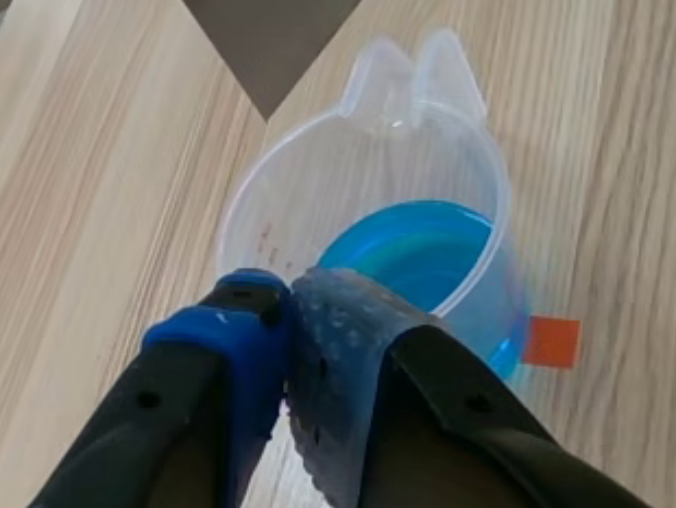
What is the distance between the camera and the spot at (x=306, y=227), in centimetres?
About 31.4 centimetres

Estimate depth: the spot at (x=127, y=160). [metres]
About 0.457 metres

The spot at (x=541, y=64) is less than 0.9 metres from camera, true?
Yep

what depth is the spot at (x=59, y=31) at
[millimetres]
About 550 millimetres

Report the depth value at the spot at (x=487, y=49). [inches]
About 15.7 inches

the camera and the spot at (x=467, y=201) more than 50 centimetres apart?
Nope

